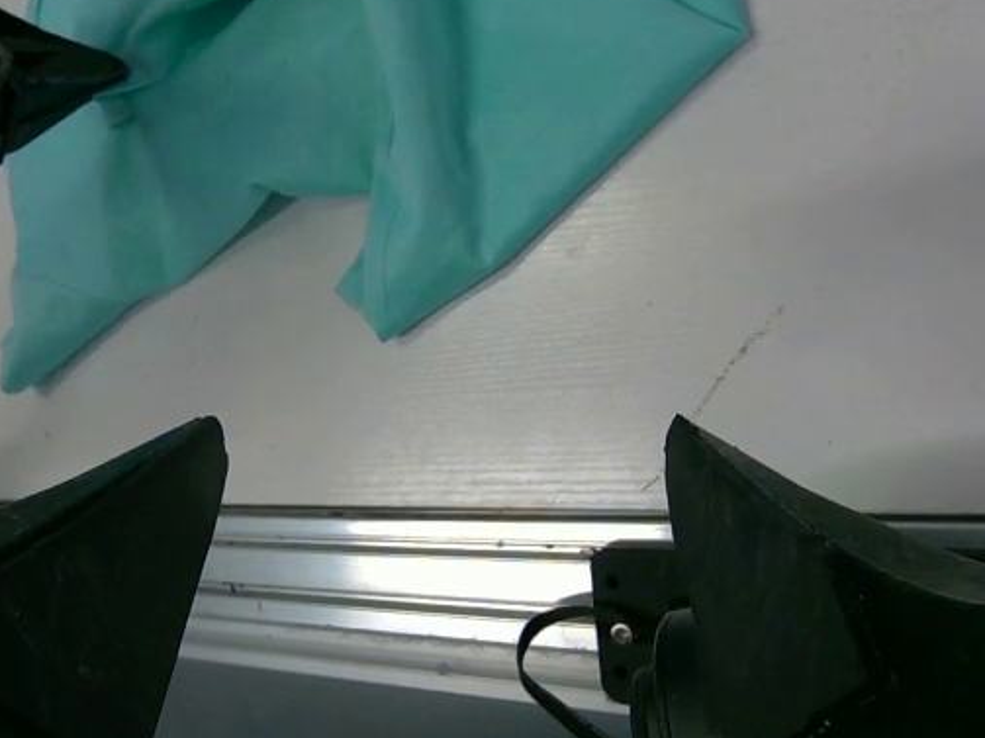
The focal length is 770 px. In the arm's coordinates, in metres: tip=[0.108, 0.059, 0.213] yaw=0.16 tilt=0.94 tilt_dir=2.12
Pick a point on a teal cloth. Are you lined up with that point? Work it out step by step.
Teal cloth: at (445, 47)
Where the gripper would land if lowered straight down: (685, 369)
Gap right in the image ≈ -0.116 m
Gap up in the image ≈ 0.154 m
Image right, in the arm's axes = (cos(yaw), sin(yaw)) = (cos(0.16), sin(0.16)) = (0.987, 0.159)
Image up, in the arm's axes = (-sin(yaw), cos(yaw)) = (-0.159, 0.987)
Move = gap right · image right + gap up · image up = -0.116 · (0.987, 0.159) + 0.154 · (-0.159, 0.987) = (-0.139, 0.134) m
Target = tip + move = (0.108, 0.059) + (-0.139, 0.134) = (-0.031, 0.193) m
Distance to move = √((-0.139)² + 0.134²) = 0.193 m
Lined up (within 0.02 m)? 0.193 ≥ 0.02, so no
